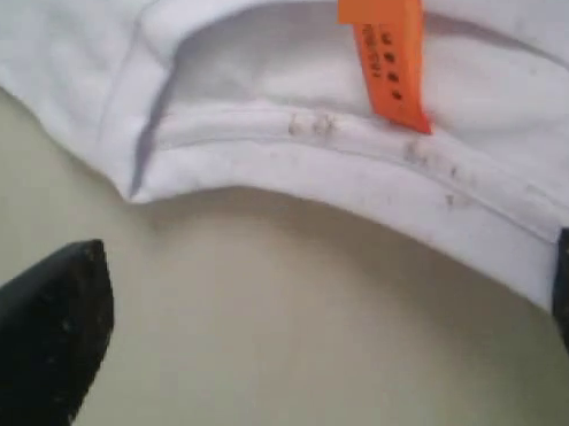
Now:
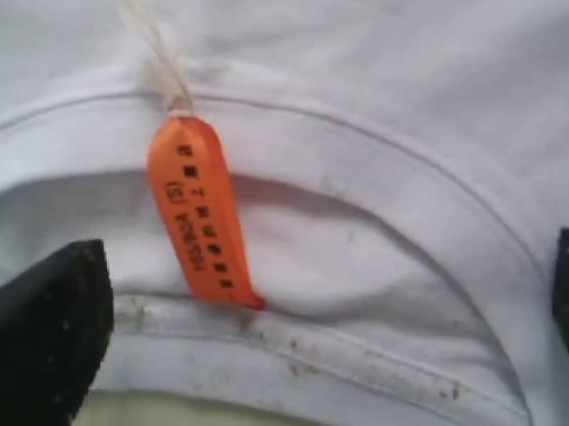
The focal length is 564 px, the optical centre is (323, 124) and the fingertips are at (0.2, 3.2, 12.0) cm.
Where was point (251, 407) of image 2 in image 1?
[404, 233]
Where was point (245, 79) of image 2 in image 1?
out of view
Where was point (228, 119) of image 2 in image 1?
out of view
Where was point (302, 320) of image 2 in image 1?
[465, 153]
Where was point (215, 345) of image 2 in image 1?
[384, 165]
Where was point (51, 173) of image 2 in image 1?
out of view
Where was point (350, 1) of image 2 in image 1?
out of view
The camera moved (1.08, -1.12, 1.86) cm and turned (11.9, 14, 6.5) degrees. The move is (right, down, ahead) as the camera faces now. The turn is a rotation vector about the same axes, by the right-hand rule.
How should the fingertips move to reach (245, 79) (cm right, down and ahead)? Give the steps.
Match in image 1: out of view, so can't triangulate
Depth by eye ≈ 13.6 cm
Right of the camera = (x - centre x) · depth / focal length = (245 - 323) · 13.6 / 564 = -1.9 cm
Down from the camera = (y - centre y) · depth / focal length = (79 - 124) · 13.6 / 564 = -1.1 cm
Offset = (right, down, depth) - fingertips = (-1.9, -1.1, 13.6) - (0.2, 3.2, 12.0) = (-2.1, -4.3, 1.6) cm
Between the fingers? no
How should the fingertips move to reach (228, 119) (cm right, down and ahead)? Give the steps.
Match in image 1: out of view, so can't triangulate
Depth by eye ≈ 13.5 cm
Right of the camera = (x - centre x) · depth / focal length = (228 - 323) · 13.5 / 564 = -2.3 cm
Down from the camera = (y - centre y) · depth / focal length = (119 - 124) · 13.5 / 564 = -0.1 cm
Offset = (right, down, depth) - fingertips = (-2.3, -0.1, 13.5) - (0.2, 3.2, 12.0) = (-2.5, -3.3, 1.5) cm
Between the fingers? no
